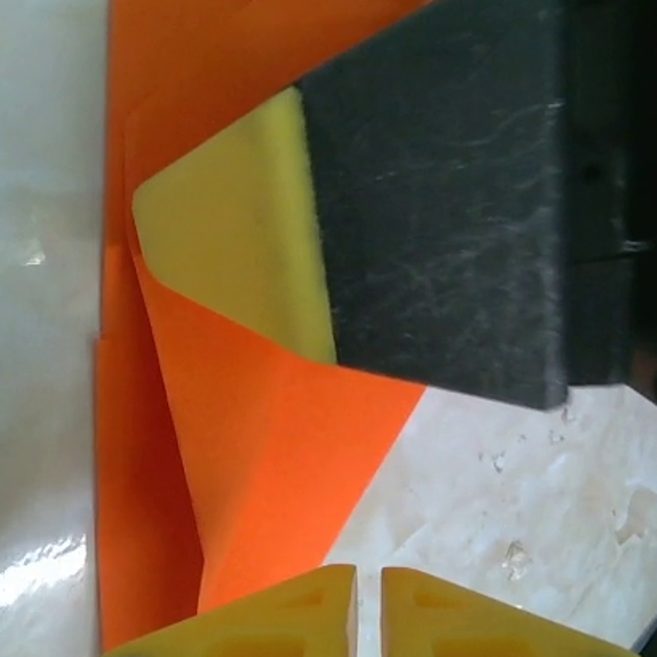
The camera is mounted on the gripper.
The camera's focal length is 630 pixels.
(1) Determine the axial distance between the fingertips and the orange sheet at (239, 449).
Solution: That'd be 4 centimeters.
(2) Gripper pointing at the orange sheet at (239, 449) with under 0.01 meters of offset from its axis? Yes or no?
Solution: no
